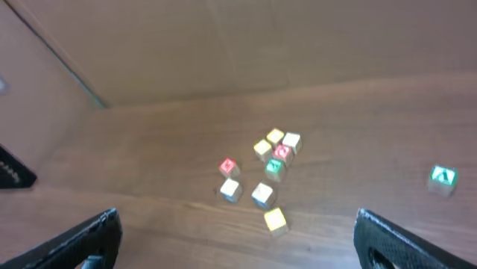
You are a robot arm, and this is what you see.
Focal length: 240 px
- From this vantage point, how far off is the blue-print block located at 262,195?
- 44.6cm.
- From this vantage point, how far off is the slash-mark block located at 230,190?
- 47.8cm.
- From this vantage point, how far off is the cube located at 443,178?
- 35.8cm.
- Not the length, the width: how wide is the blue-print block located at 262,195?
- 4.3cm.
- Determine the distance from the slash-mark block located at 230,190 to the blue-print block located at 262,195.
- 6.8cm.
